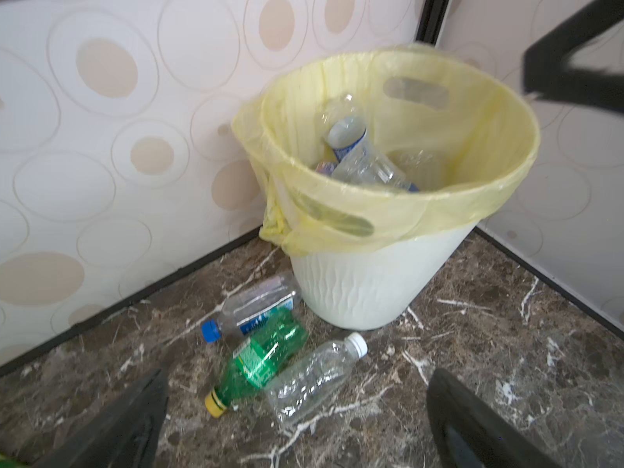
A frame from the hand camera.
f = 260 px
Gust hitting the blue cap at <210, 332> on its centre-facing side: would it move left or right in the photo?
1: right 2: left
2: left
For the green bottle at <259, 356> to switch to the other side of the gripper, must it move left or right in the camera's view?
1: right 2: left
1: right
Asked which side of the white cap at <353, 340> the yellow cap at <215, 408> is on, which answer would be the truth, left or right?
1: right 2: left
2: left
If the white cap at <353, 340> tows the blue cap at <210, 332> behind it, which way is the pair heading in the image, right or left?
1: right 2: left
1: right
